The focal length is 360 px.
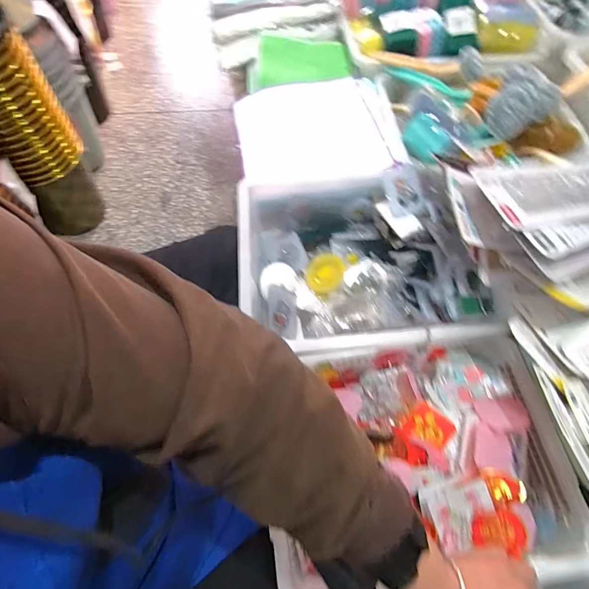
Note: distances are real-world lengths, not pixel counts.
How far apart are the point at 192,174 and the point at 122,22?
1.064m

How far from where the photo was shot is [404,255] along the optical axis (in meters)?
0.583

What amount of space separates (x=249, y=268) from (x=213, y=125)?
1.151 metres

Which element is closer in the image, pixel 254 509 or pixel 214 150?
pixel 254 509

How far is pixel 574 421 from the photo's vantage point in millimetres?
437

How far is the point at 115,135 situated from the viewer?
1.466 metres

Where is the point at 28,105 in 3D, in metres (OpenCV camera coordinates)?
(-0.644, -0.458, 0.878)

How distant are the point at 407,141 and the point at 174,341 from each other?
2.257 ft

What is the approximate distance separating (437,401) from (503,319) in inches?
5.86

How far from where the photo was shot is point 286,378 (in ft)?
0.788

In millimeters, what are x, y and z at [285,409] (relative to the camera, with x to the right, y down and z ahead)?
(-6, 74, 233)

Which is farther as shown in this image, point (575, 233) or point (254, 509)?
point (575, 233)

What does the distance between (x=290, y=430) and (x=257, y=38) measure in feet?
3.172

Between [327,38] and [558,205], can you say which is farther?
[327,38]

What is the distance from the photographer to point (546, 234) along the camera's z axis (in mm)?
466

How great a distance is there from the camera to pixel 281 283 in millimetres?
604

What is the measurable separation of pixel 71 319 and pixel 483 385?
21.03 inches

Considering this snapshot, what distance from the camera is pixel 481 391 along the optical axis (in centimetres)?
51.8

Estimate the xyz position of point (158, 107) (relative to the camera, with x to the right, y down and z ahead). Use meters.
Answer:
(-0.585, -0.805, 1.560)

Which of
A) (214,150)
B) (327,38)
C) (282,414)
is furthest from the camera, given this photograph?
(214,150)

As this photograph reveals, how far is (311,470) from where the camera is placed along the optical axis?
0.241 m

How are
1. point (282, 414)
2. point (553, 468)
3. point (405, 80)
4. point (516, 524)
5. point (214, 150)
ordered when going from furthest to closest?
1. point (214, 150)
2. point (405, 80)
3. point (553, 468)
4. point (516, 524)
5. point (282, 414)

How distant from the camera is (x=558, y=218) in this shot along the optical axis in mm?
494
